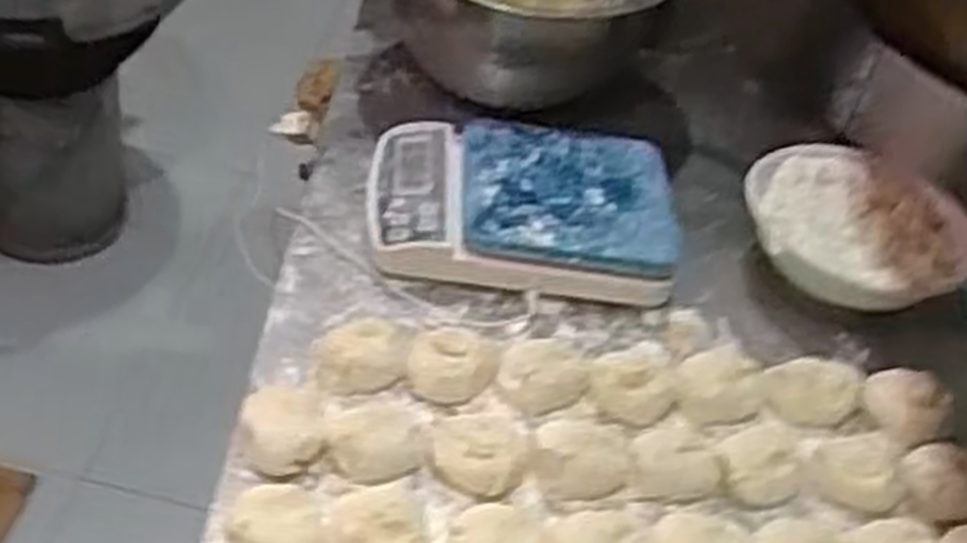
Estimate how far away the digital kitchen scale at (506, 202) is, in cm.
82.1
